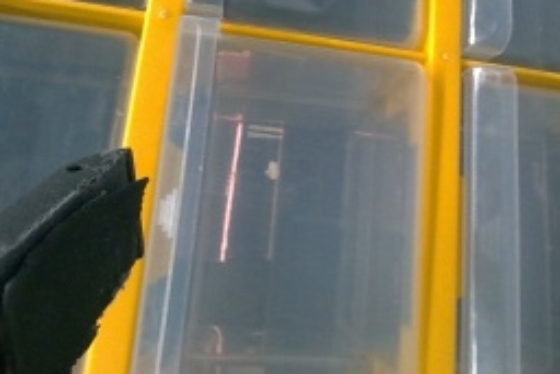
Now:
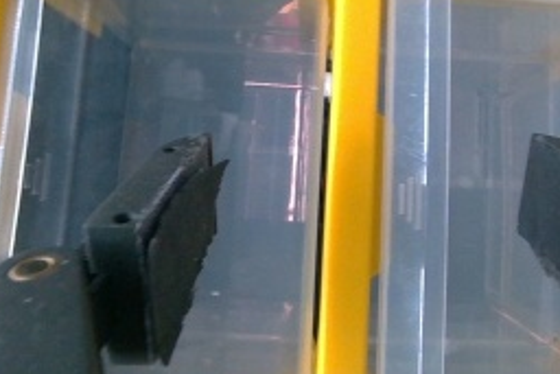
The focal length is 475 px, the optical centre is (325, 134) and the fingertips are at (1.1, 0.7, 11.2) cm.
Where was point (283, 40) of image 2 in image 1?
[101, 77]
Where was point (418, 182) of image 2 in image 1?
[172, 199]
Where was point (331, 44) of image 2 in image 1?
[132, 82]
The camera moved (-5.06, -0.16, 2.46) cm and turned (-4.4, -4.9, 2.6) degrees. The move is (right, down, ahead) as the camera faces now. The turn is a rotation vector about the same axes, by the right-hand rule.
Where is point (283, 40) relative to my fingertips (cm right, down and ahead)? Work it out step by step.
In image 1: (101, 77)
Lens distortion: small
Without the rotation = (101, 77) rotated by (4.4, 4.9, -2.6) degrees = (144, 51)
Shift in x = 144 - 283 = -139 px
Pixels from centre = 144 - 325 = -181 px
Depth = (focal length * move right - pixels from centre * move ahead) / shift = (475 * (-5.06) - (-181) * 2.46) / (-139) = (-2403.5 - (-445.26)) / (-139) = -1958.24 / (-139) = 14.1 cm
Right of the camera = (x - centre x) * depth / focal length = (283 - 325) * 14.1 / 475 = -1.2 cm
Down from the camera = (y - centre y) * depth / focal length = (40 - 134) * 14.1 / 475 = -2.8 cm
Offset = (right, down, depth) - fingertips = (-1.2, -2.8, 14.1) - (1.1, 0.7, 11.2) = (-2.3, -3.5, 2.9) cm
Is that point where the fingertips would close? no
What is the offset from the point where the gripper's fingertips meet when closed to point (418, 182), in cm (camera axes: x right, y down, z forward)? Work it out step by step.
In image 1: (172, 199)
Lens distortion: small
Without the rotation = (172, 199) rotated by (4.4, 4.9, -2.6) degrees = (219, 167)
Shift in x = 219 - 418 = -199 px
Pixels from centre = 219 - 325 = -106 px
Depth = (focal length * move right - pixels from centre * move ahead) / shift = (475 * (-5.06) - (-106) * 2.46) / (-199) = (-2403.5 - (-260.76)) / (-199) = -2142.74 / (-199) = 10.8 cm
Right of the camera = (x - centre x) * depth / focal length = (418 - 325) * 10.8 / 475 = 2.1 cm
Down from the camera = (y - centre y) * depth / focal length = (182 - 134) * 10.8 / 475 = 1.1 cm
Offset = (right, down, depth) - fingertips = (2.1, 1.1, 10.8) - (1.1, 0.7, 11.2) = (1.0, 0.4, -0.4) cm
Is that point where the fingertips would close? yes
